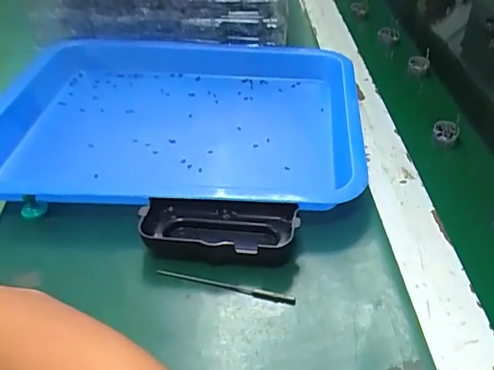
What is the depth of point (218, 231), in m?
0.349
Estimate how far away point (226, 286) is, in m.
0.343
